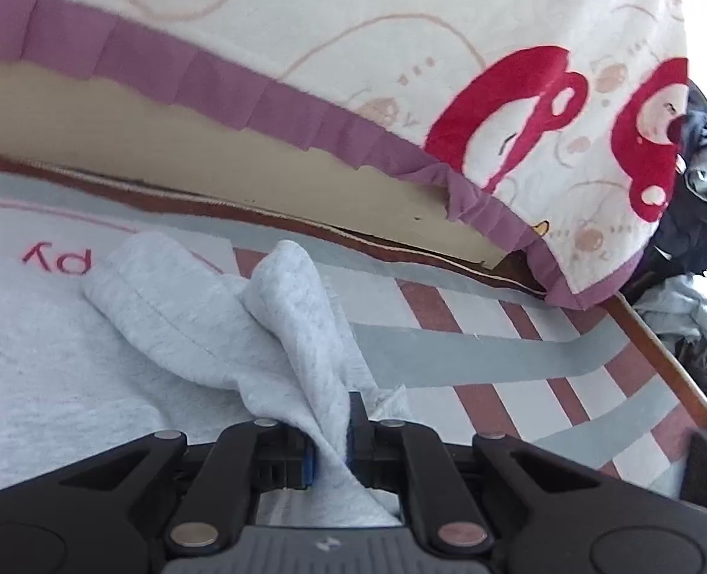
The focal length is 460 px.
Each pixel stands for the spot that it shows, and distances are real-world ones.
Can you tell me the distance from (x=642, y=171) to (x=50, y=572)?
0.691m

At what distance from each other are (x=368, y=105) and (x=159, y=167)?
0.179 m

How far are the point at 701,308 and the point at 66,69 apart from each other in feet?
2.717

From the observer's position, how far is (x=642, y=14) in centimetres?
37.9

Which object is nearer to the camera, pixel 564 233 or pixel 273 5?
pixel 273 5

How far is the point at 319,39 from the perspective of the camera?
30.0 cm

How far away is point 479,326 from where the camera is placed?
0.519m

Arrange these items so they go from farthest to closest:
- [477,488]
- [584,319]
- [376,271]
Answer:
[584,319] > [376,271] > [477,488]

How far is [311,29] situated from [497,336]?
1.319ft

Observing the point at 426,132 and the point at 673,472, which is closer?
the point at 426,132

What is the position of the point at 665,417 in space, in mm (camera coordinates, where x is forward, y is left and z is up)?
(563, -490, -197)

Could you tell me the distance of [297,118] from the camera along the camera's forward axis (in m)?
0.342

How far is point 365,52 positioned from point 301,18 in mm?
61

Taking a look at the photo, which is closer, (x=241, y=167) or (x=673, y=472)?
(x=241, y=167)

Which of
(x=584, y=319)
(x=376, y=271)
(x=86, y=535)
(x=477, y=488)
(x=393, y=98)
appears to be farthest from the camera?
(x=584, y=319)

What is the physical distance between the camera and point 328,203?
0.438 metres

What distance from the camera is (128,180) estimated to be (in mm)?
328

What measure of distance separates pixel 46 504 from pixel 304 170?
365 millimetres

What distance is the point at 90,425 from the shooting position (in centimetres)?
14.8

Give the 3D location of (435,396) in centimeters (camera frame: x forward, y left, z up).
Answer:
(37.3, -7.0, -9.2)

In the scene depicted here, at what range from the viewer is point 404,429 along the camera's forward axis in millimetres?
102

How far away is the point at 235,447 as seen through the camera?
0.087 metres

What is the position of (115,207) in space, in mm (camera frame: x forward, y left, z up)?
(301, 176, 60)
